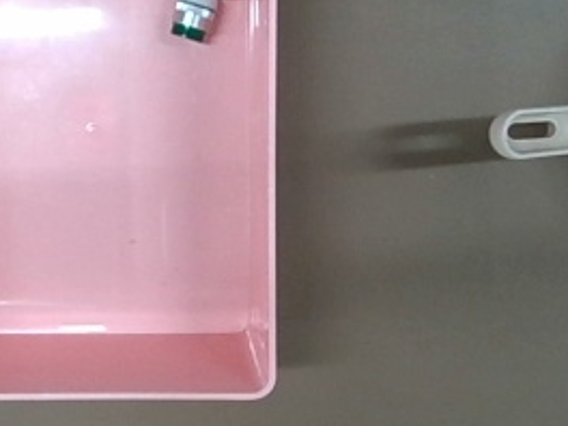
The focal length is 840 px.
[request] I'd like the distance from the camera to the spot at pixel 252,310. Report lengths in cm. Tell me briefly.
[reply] Roughly 59.9 cm.
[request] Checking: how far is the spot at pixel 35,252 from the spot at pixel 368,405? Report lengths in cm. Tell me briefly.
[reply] I'd say 26.8 cm.
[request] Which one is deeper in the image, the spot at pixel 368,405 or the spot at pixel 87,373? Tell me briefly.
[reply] The spot at pixel 368,405 is deeper.
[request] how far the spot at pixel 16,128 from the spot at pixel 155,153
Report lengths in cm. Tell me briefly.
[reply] My estimate is 10.0 cm.
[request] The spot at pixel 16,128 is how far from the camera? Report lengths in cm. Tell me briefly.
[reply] Estimated at 56.5 cm.
